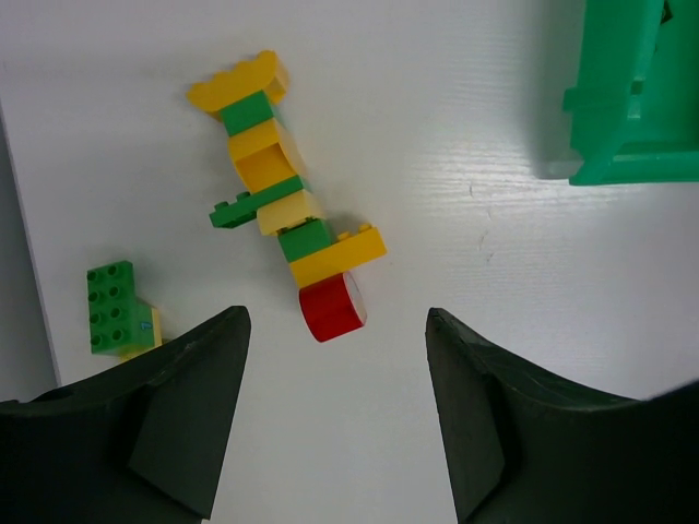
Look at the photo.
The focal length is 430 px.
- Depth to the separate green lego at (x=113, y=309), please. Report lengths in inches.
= 11.8
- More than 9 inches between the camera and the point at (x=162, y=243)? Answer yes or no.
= yes
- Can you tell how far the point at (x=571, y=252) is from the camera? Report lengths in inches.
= 12.9
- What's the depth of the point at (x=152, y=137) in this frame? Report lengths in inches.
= 12.0
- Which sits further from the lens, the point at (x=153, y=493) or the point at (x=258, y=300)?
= point at (x=258, y=300)
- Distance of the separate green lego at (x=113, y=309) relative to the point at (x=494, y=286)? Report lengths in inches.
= 11.2
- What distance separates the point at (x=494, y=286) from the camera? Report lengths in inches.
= 13.2
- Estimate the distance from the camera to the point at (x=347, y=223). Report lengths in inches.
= 12.7
